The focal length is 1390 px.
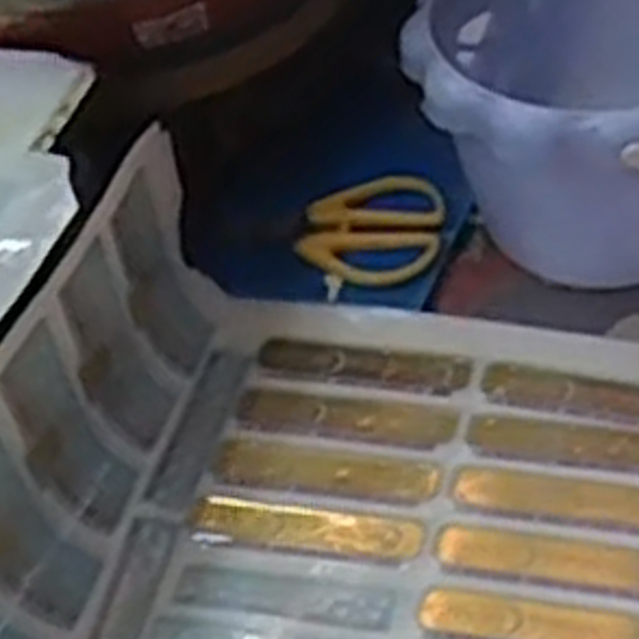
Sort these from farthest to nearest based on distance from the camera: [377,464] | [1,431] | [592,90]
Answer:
[592,90]
[377,464]
[1,431]

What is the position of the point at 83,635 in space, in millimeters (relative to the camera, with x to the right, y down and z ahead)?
(-88, 118, 523)

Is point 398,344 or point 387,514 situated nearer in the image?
point 387,514

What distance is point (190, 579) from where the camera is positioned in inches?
20.92

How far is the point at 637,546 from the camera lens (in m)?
0.506

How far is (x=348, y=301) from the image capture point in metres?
0.620

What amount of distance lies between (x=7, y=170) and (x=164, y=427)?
13.3 cm

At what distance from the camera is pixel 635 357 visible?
0.573m

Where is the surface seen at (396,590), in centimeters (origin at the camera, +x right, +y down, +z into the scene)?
(2.8, 10.0, 50.8)

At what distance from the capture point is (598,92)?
26.81 inches

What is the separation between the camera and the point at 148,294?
587 millimetres

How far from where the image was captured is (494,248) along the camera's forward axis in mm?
633

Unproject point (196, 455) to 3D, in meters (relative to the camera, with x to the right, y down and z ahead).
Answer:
(-0.050, 0.056, 0.576)

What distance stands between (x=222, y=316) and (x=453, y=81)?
0.506ft

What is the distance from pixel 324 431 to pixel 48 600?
0.420 ft

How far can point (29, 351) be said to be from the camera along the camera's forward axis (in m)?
0.502

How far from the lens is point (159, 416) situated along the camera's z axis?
58.5 cm

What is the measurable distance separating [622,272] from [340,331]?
0.126 meters

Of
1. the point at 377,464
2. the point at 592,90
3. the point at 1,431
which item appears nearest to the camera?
the point at 1,431

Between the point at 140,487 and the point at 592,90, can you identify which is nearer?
the point at 140,487

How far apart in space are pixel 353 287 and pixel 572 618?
19.7 centimetres

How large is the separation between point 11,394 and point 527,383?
0.206 m
